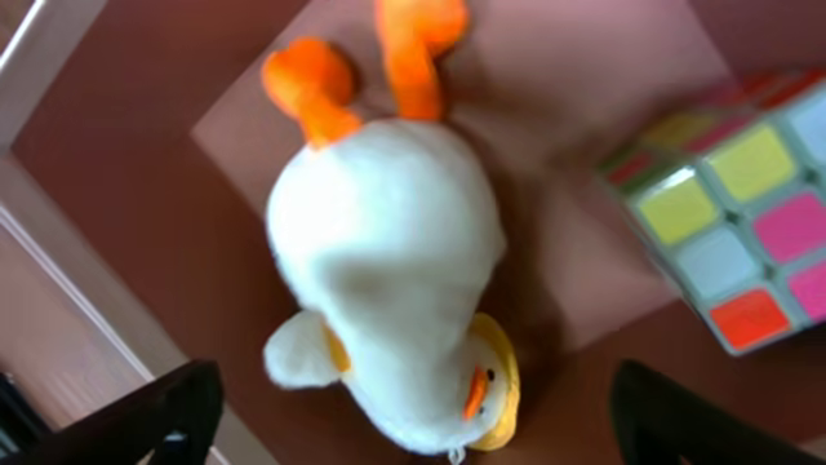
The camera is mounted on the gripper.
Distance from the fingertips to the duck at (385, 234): 4 cm.
